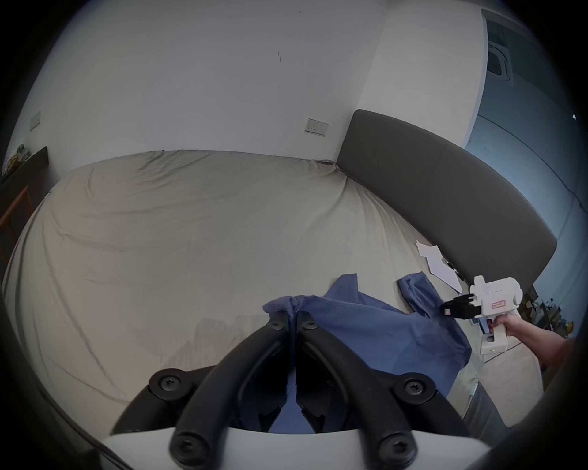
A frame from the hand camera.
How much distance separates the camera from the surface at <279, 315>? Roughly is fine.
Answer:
about 10 cm
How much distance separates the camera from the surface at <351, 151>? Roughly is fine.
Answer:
about 112 cm
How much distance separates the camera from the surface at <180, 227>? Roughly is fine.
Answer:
about 39 cm
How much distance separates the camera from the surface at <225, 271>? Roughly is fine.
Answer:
about 33 cm
